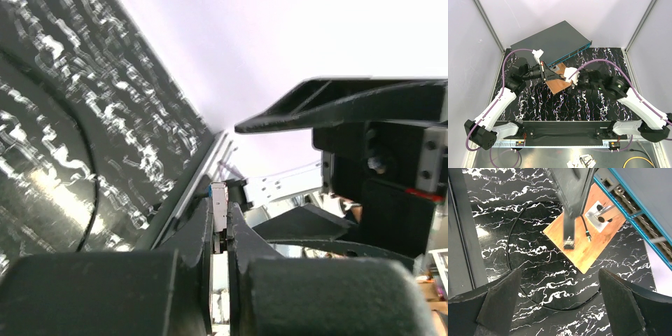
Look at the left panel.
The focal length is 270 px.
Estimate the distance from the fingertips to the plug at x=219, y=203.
0.8 cm.
